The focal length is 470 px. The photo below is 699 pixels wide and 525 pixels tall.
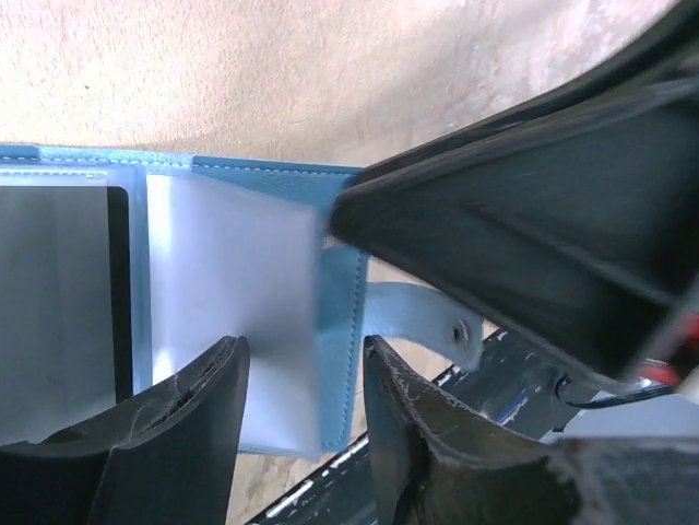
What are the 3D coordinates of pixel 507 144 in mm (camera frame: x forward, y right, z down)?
(106, 35, -26)

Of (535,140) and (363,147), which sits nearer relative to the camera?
(535,140)

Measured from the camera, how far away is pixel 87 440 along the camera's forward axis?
0.07 m

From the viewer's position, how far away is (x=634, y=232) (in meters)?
0.11

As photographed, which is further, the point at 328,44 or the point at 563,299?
the point at 328,44

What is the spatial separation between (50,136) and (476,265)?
0.394ft

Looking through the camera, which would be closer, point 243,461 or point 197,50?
point 197,50

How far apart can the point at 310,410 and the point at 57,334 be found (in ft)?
0.28

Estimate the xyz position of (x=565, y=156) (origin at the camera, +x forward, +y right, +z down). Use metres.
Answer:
(0.104, 0.047, -0.023)

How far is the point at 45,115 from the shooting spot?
0.12 meters

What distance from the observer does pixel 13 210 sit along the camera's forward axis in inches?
4.49

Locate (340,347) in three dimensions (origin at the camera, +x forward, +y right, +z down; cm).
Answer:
(16.4, -0.3, 2.9)

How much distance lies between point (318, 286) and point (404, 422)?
80mm

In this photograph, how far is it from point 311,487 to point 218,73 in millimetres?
189

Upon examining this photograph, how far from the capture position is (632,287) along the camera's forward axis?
0.11 metres

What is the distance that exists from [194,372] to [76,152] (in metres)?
0.07

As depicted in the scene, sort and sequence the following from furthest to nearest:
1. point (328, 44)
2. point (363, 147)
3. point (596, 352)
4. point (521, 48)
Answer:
point (521, 48) → point (363, 147) → point (328, 44) → point (596, 352)

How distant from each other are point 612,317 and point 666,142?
0.04 m

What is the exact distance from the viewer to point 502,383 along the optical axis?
29.6cm

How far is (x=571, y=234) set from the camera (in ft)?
0.36

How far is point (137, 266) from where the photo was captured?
0.467 ft

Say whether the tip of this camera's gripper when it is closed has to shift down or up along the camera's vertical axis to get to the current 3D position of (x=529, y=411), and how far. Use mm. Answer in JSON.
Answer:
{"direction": "down", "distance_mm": 75}

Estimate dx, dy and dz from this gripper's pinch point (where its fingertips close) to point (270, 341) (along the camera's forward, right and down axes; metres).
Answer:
(0.009, -0.012, 0.000)

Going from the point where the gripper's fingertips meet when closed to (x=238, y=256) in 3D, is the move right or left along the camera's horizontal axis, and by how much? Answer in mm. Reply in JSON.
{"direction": "left", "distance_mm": 21}

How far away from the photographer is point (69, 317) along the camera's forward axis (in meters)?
0.13

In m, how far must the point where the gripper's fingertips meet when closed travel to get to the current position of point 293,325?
0.01

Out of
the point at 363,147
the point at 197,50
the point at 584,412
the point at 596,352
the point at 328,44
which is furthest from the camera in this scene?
the point at 584,412
